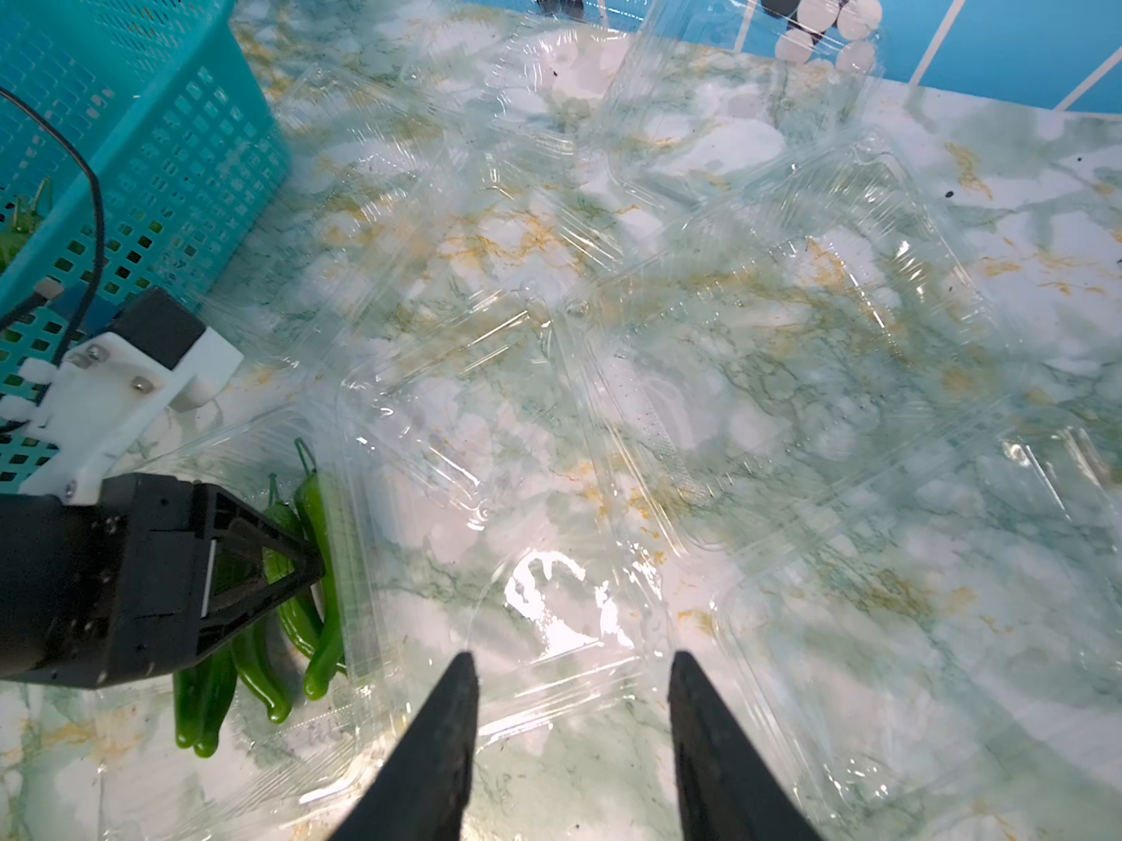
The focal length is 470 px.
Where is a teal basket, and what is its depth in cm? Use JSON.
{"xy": [134, 71], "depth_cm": 40.8}
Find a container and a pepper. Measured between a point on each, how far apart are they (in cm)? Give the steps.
Container: pixel (741, 80), depth ≈ 32.7 cm
Pepper: pixel (246, 670), depth ≈ 24.7 cm
Difference across the image ≈ 45.0 cm
Depth difference = 32.7 - 24.7 = 8.0 cm
Total distance = √(difference across the image² + depth difference²) = √(45.0² + 8.0²) = 45.7 cm
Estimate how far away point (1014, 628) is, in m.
0.22
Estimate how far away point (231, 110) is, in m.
0.30
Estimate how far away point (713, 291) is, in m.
0.28
